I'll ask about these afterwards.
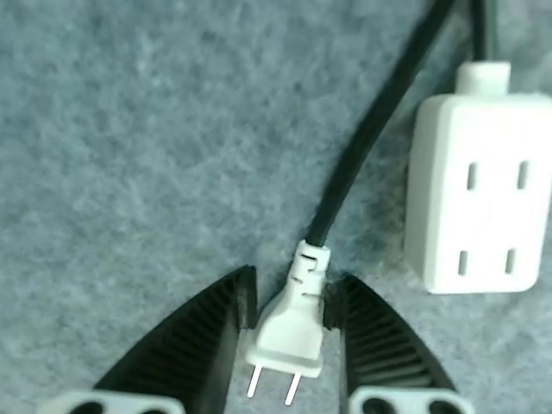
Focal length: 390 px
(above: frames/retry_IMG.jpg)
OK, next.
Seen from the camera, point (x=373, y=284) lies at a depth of 114 mm.
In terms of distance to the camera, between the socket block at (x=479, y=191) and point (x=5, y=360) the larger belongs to point (x=5, y=360).
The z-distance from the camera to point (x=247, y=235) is 108 mm.
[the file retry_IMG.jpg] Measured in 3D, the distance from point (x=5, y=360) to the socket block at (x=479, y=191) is 142 mm.
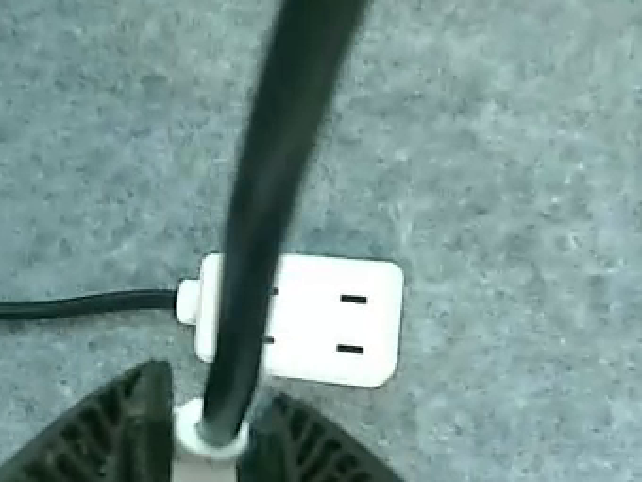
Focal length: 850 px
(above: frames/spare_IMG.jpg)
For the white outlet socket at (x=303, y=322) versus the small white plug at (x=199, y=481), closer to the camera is the small white plug.
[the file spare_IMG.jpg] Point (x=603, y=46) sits 209 mm from the camera.
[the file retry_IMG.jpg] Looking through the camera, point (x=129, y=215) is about 105 mm away.
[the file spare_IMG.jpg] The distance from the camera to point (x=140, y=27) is 225 mm.
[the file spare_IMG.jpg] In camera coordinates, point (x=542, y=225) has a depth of 210 mm.
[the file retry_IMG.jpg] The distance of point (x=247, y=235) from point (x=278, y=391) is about 55 mm.
